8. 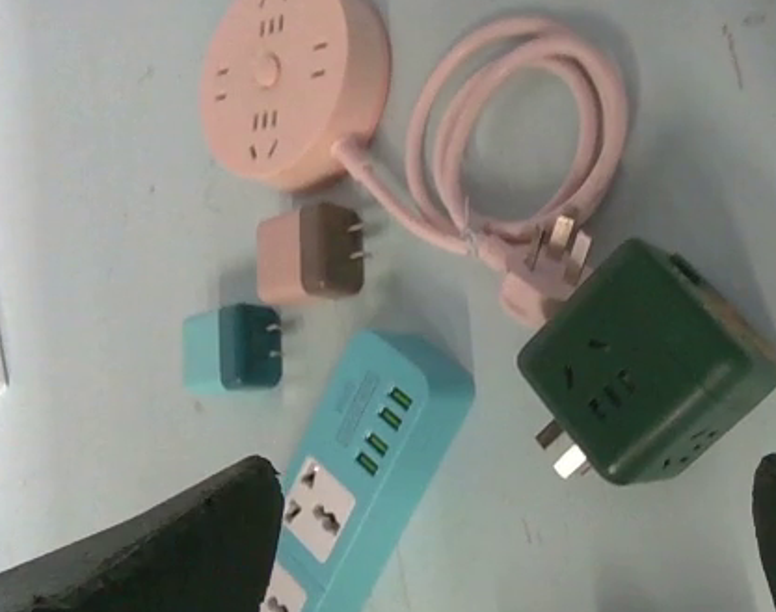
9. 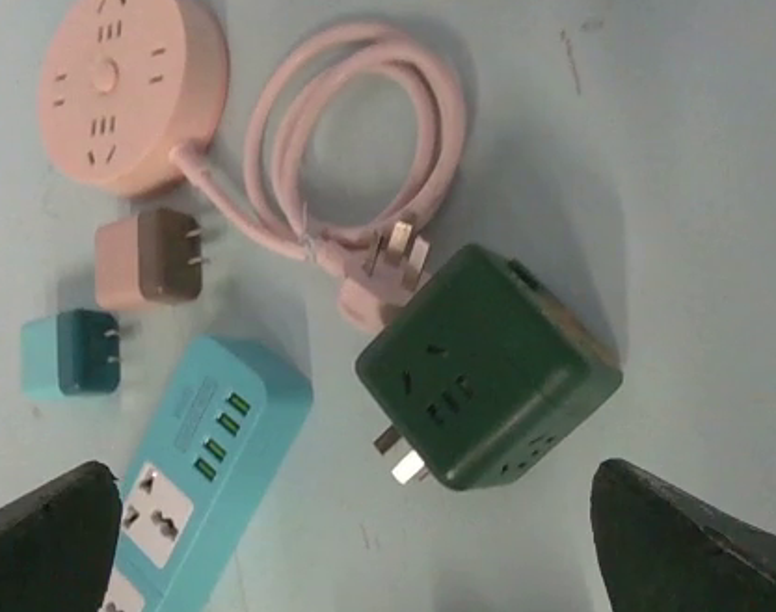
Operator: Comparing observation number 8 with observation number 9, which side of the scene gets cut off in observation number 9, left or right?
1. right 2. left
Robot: 2.
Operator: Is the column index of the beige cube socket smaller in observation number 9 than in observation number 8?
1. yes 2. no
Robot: 1.
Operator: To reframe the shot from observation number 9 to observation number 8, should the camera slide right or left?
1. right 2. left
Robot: 2.
